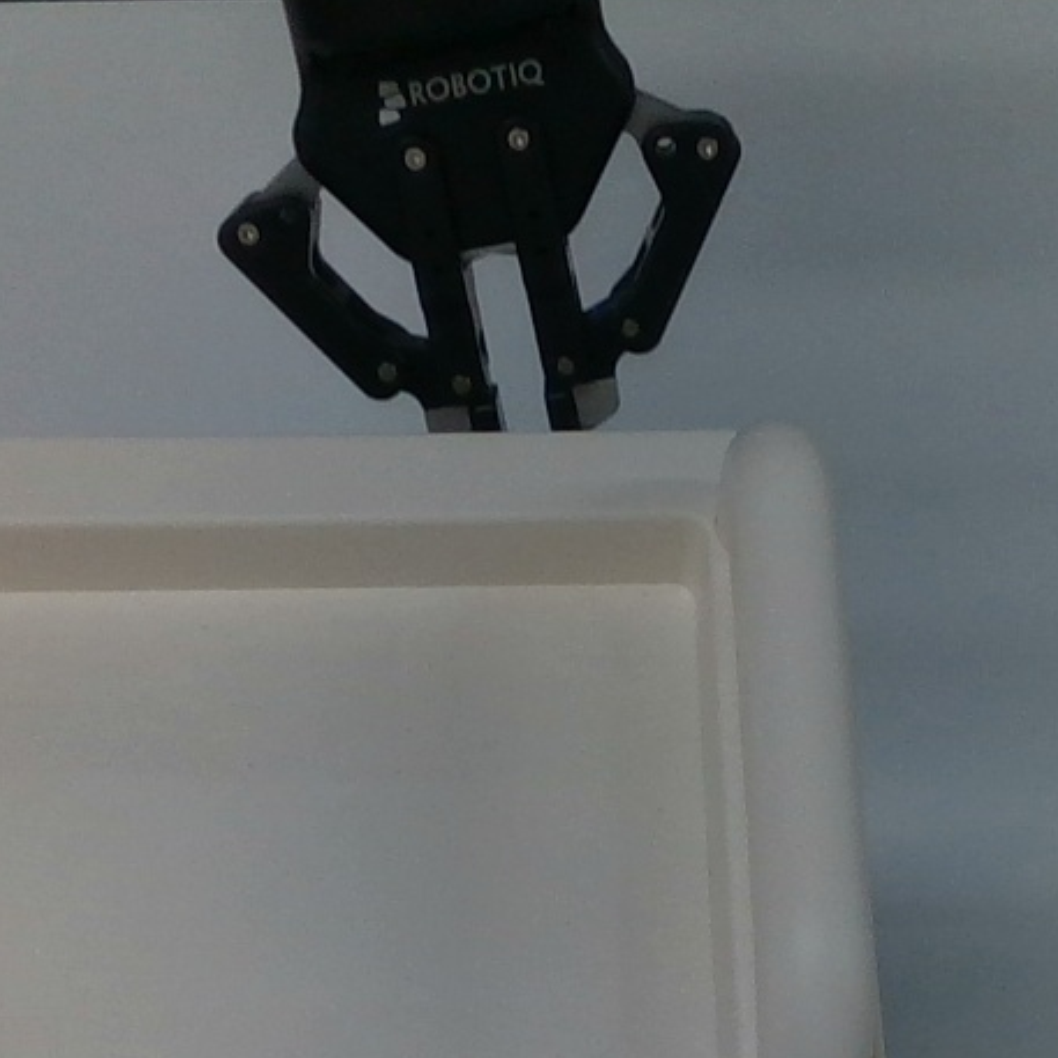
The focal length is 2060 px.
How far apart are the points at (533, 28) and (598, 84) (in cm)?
2.0
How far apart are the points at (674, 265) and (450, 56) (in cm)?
7.3
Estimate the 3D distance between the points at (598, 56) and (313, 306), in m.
0.092
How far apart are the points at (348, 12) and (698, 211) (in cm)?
9.6
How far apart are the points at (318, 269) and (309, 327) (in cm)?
1.4
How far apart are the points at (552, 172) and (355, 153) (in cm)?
4.8
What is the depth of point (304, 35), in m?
0.479
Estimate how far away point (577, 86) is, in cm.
49.3
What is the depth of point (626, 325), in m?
0.516
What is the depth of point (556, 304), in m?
0.514
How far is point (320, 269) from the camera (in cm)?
51.4
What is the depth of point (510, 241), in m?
0.509
